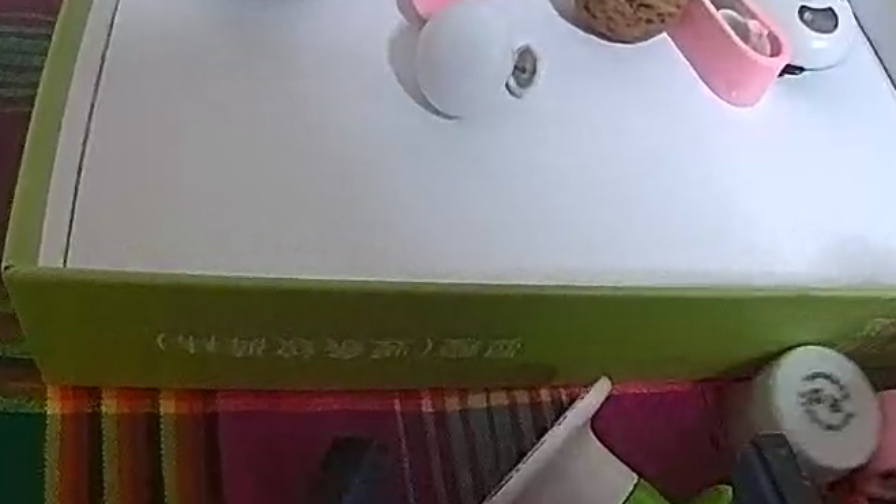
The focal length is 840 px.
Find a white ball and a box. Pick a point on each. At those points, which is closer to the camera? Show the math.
White ball: at (470, 64), depth ≈ 17.8 cm
Box: at (243, 199), depth ≈ 15.6 cm
Depths: 15.6 < 17.8
Closer to the camera: box
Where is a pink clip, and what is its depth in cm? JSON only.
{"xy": [719, 33], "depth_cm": 21.6}
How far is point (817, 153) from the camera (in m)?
0.228
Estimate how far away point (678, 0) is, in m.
0.214
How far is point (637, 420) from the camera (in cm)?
16.1
